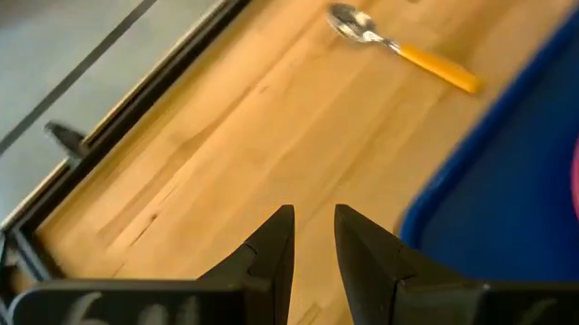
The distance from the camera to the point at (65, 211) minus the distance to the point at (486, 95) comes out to 4.9 cm.
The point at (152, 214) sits 35.0 cm from the camera.
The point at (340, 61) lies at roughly 36.6 cm from the camera.
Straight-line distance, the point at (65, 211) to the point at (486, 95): 51.0 cm.
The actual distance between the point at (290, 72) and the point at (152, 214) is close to 23.5 cm.
